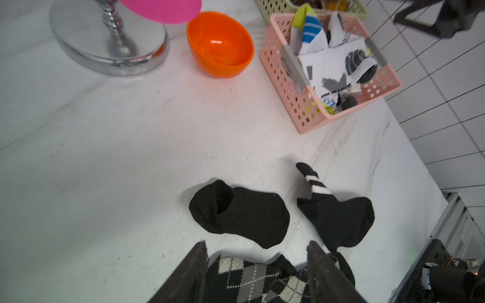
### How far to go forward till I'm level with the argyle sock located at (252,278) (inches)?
roughly 2.4 inches

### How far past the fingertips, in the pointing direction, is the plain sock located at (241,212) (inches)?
roughly 4.6 inches

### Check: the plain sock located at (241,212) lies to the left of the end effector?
yes

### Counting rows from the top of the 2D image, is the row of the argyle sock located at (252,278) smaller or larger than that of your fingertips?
larger

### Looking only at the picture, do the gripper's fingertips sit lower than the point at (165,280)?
no

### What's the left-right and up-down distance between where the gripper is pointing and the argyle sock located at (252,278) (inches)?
0.1 inches right; 5.4 inches down

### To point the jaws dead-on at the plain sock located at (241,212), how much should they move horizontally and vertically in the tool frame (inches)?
0.5 inches left; 3.7 inches down

